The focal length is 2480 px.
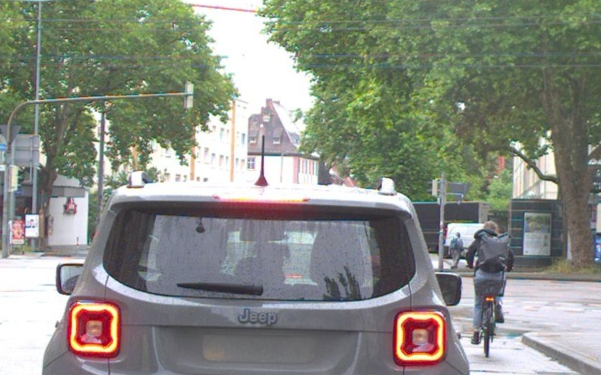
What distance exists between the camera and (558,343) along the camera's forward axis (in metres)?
32.8

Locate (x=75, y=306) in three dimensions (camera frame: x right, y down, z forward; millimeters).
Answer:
(-907, 479, 10047)

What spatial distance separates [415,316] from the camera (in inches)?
392

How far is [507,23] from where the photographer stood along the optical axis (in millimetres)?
79734

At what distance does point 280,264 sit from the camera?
9927mm

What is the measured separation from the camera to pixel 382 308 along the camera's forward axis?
9.82 meters

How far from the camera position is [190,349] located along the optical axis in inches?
389

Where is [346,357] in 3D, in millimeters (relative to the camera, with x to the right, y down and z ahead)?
(182, 675, 9859)

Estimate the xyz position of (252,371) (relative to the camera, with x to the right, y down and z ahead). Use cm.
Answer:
(-19, 73, 985)

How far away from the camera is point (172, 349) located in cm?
987

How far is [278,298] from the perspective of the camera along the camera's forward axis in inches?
389

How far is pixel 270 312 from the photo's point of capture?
9.88 metres
